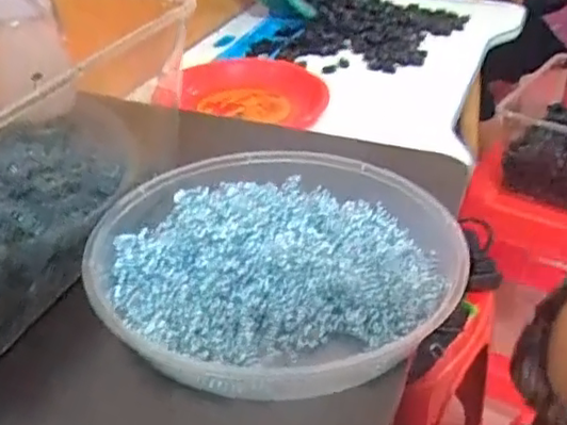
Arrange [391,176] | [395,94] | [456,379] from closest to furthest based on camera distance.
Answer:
[391,176] < [456,379] < [395,94]

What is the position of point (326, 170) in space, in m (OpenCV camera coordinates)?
(0.033, -0.032, 0.526)

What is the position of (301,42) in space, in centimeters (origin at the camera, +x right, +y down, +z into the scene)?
(2.9, -28.2, 114.6)

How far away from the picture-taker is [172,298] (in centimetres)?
42.2

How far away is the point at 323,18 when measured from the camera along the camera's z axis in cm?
122.4

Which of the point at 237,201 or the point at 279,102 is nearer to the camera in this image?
the point at 237,201

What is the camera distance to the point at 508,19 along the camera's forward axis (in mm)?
1261

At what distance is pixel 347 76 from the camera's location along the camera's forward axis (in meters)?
1.069

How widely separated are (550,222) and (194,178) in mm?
698

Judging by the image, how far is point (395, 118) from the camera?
3.839ft

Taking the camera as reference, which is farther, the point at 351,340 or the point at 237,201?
the point at 237,201

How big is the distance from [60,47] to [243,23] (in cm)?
74.1

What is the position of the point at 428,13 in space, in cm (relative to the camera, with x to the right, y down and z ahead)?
(27.2, -37.1, 129.0)

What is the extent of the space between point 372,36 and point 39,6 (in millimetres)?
657

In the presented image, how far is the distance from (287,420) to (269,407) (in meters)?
0.012

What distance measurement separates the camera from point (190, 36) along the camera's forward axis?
1.471 meters

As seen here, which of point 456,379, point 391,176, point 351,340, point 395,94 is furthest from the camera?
point 395,94

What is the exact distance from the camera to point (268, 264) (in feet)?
1.416

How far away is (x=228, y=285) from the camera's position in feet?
1.385

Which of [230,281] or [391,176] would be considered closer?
[230,281]

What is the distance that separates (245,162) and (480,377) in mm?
707

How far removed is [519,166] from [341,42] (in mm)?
350

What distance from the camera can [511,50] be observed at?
4.284ft
